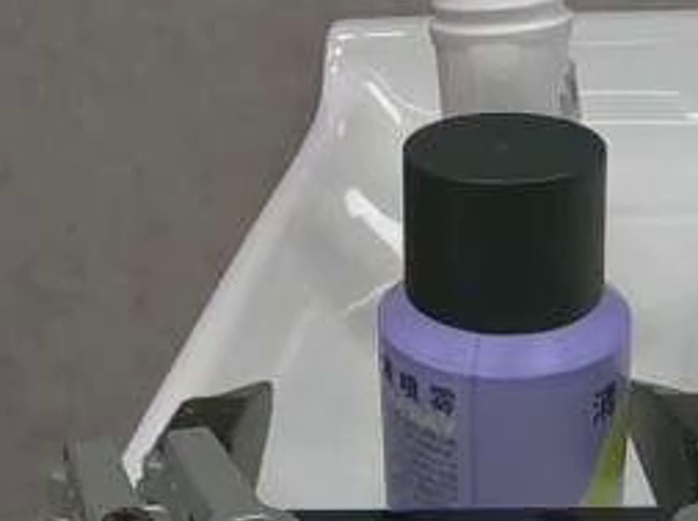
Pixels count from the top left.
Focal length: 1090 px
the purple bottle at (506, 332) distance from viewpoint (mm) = 173
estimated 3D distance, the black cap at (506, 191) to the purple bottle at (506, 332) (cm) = 2
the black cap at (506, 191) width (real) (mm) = 33
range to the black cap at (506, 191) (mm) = 170
